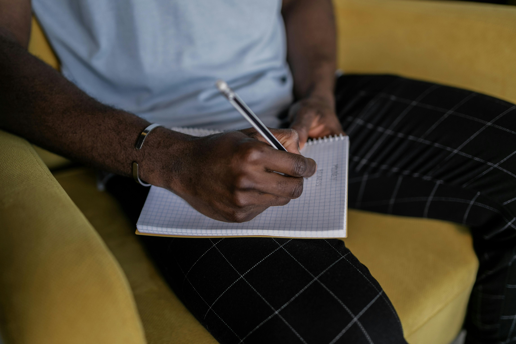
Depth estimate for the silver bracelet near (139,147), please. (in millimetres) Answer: Roughly 431 millimetres from the viewpoint.
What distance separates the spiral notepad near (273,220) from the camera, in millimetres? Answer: Its depth is about 415 millimetres.
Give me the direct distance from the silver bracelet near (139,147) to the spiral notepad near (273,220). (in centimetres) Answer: The distance is about 14.8 centimetres.
